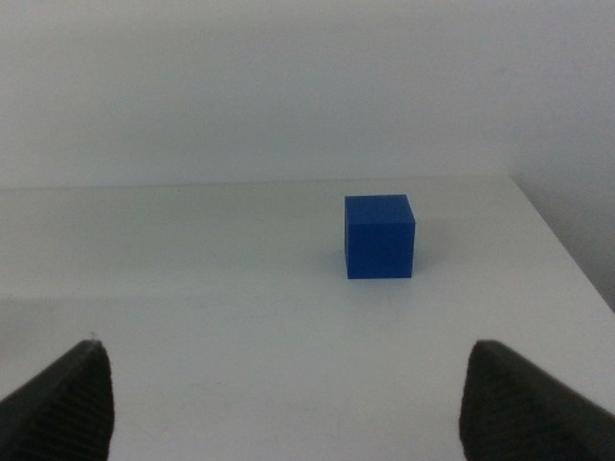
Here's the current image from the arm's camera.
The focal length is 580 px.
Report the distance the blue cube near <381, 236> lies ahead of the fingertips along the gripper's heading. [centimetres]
about 30.8 cm
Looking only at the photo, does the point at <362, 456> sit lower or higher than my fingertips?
lower
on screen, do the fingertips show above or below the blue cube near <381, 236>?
below
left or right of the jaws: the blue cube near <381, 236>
right
